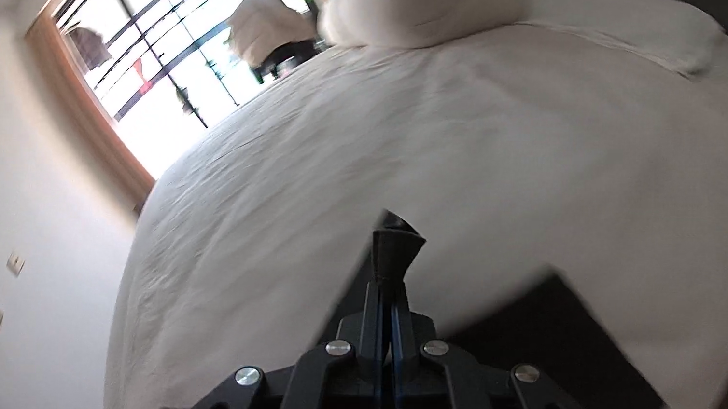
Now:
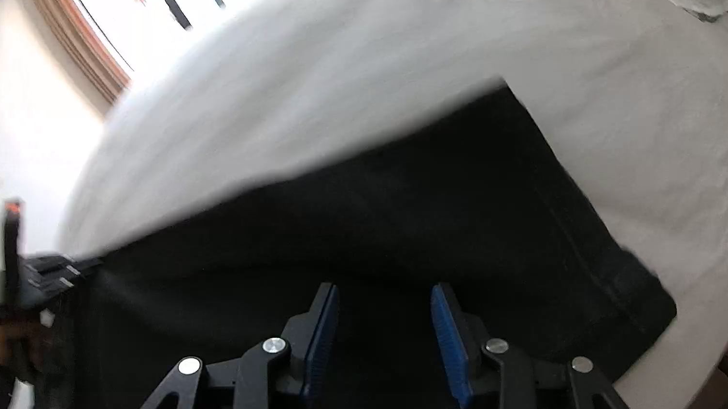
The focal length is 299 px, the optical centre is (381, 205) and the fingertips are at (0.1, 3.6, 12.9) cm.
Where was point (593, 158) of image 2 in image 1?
[626, 307]
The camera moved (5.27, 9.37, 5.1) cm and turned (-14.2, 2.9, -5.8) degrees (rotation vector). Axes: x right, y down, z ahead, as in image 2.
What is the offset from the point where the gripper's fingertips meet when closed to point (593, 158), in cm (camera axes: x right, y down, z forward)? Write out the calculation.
In image 1: (626, 307)
Lens distortion: too large to triangulate
Depth by eye ≈ 16.1 cm
Right of the camera ≈ 14.2 cm
Down from the camera ≈ -3.2 cm
Offset = (right, down, depth) - fingertips = (14.2, -3.2, 16.1) - (0.1, 3.6, 12.9) = (14.1, -6.8, 3.2) cm
Between the fingers? no
